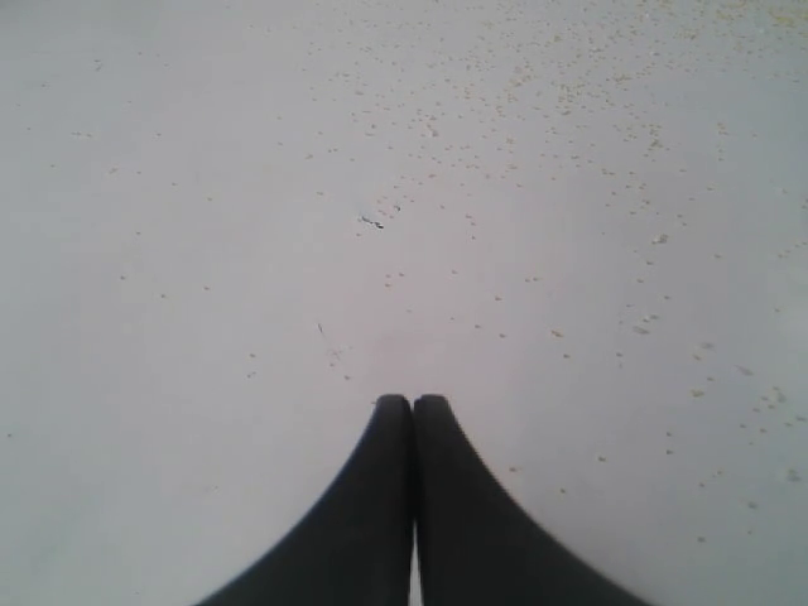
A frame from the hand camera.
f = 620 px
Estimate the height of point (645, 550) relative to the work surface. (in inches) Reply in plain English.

Its height is 0.0 inches.

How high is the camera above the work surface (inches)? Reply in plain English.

It's 8.8 inches up.

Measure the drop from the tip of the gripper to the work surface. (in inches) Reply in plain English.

The tips are 4.4 inches up.

